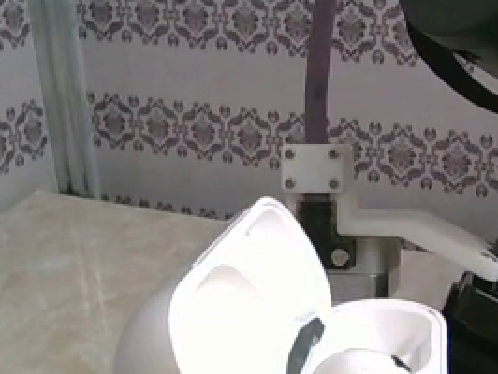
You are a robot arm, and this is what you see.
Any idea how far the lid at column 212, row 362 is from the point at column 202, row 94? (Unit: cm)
79.9 cm
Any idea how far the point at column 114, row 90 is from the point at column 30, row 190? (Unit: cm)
15.6 cm
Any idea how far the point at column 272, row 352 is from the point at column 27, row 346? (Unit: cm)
56.3 cm
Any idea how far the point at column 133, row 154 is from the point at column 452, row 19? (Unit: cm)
79.1 cm
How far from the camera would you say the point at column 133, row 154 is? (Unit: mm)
938 mm
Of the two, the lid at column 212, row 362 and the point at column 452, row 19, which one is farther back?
the point at column 452, row 19
